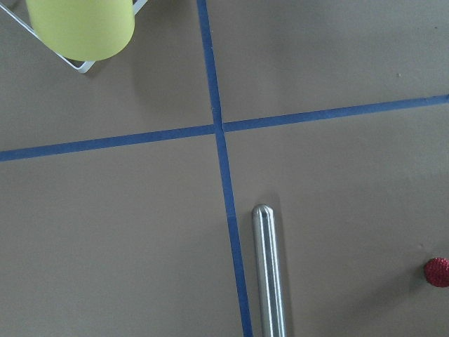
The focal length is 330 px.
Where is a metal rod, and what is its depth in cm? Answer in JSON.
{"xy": [269, 273], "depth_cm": 33.2}
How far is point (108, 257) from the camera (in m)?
0.326
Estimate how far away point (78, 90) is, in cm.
32.3
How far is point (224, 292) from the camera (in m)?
0.338
